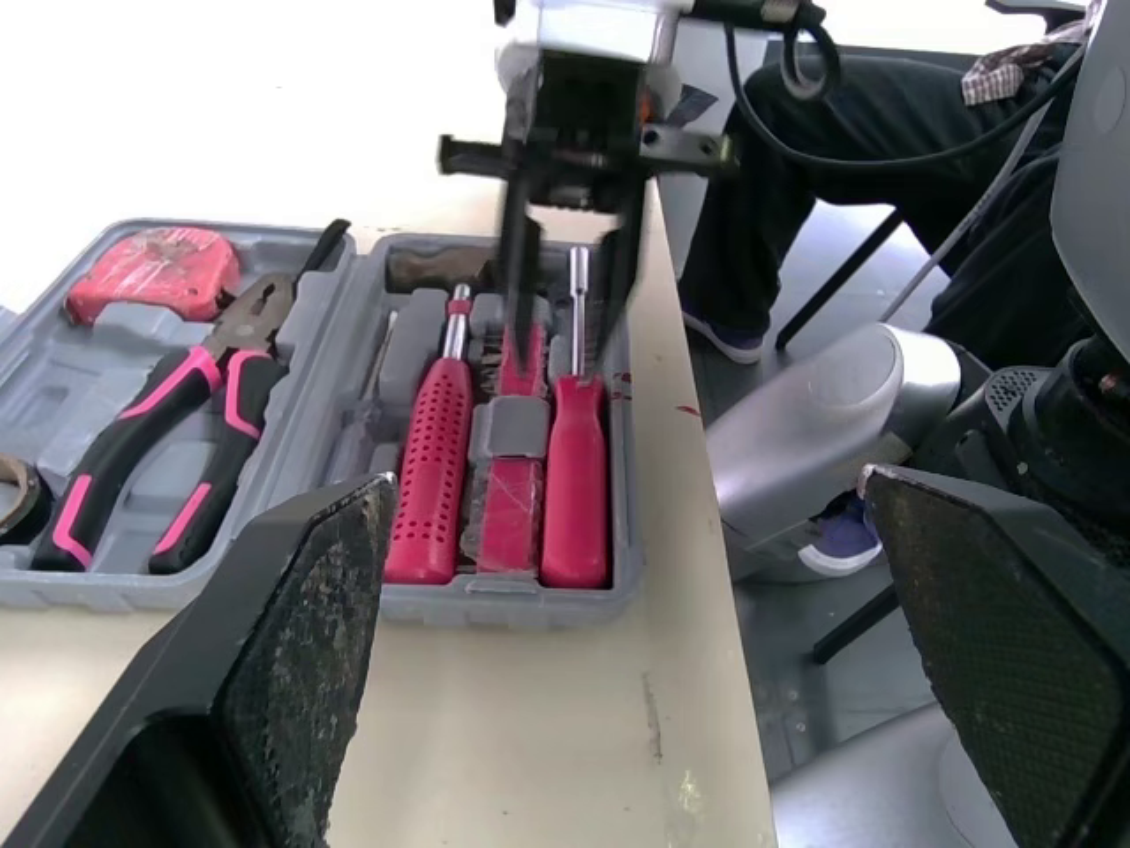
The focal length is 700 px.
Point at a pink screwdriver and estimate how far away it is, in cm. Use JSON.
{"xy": [426, 529], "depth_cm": 21.7}
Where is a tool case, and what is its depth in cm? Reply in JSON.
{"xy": [67, 378], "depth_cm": 26.3}
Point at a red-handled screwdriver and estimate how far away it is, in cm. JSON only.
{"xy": [574, 552], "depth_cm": 21.8}
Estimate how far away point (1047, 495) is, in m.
0.315
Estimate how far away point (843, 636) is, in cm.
89.7
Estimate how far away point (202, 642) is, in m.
0.060
